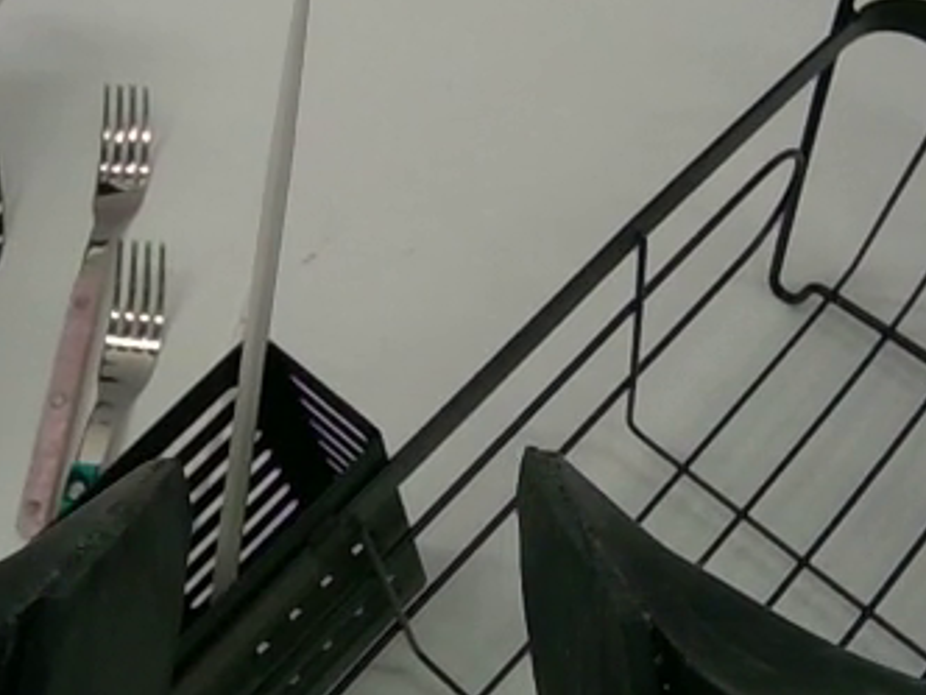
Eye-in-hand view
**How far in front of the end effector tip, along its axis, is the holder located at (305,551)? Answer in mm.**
51

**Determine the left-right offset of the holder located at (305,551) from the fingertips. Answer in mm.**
left: 15

